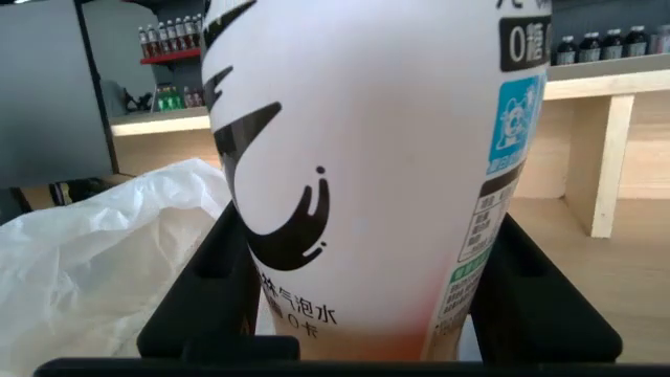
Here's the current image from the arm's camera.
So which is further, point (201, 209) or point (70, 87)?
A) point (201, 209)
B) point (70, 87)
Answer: B
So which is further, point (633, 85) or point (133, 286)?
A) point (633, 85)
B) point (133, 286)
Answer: B
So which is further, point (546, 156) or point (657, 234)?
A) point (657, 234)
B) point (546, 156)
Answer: B
